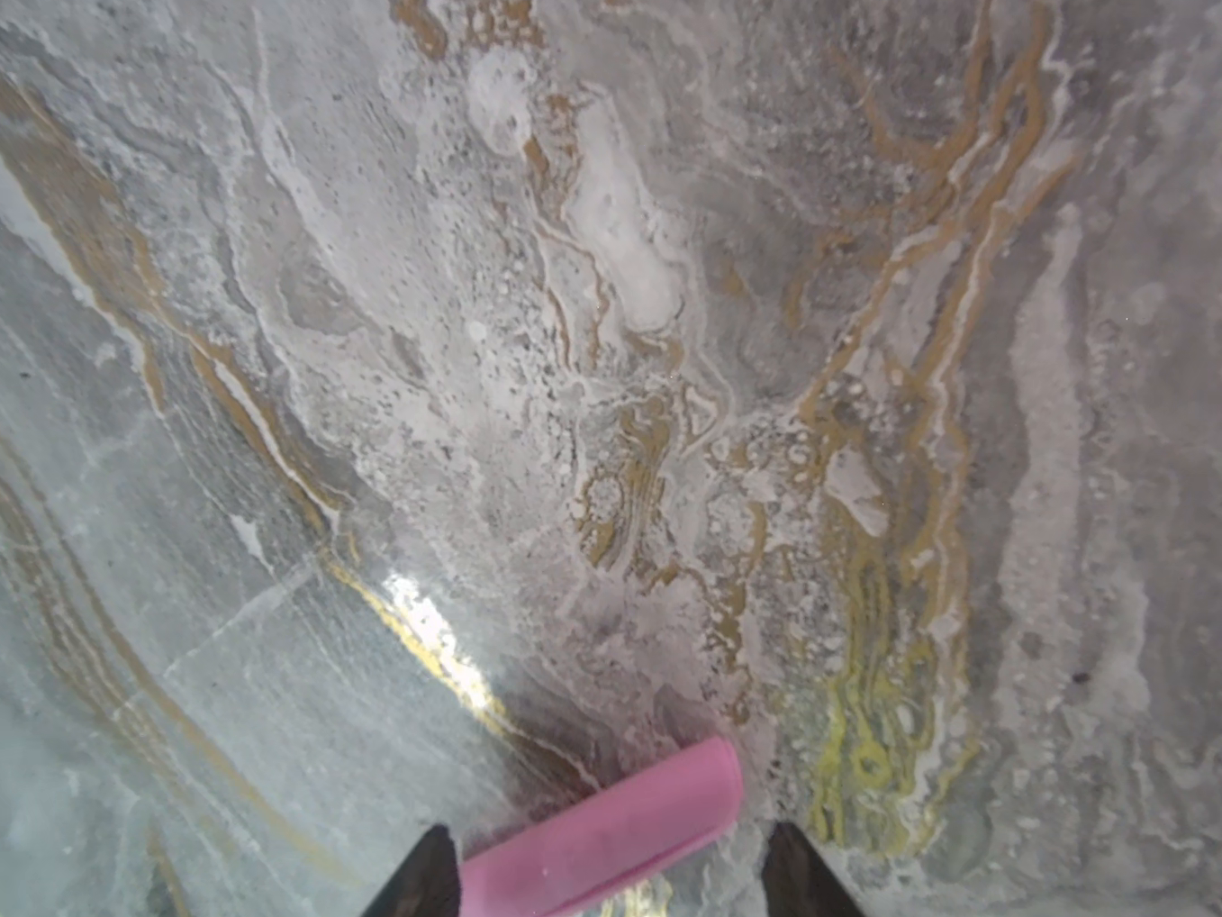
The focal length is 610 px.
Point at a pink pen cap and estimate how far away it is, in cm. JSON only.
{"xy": [575, 858], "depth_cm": 10.8}
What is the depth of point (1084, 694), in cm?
11.2
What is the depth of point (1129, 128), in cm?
10.5
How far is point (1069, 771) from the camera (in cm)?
11.3
